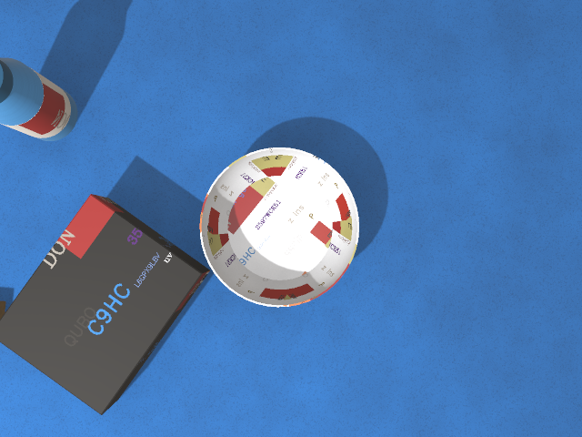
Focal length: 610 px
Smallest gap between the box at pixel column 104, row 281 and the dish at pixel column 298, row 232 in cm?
0.6

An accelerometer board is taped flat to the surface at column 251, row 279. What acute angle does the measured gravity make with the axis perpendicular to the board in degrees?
56

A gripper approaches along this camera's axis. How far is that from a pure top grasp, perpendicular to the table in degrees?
2

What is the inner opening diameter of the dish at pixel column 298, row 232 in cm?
11.0

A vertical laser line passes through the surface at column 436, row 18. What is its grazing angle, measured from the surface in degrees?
90

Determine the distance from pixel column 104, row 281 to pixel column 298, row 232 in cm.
14.5

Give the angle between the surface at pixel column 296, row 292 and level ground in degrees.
64

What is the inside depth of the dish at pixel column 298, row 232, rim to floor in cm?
3.3

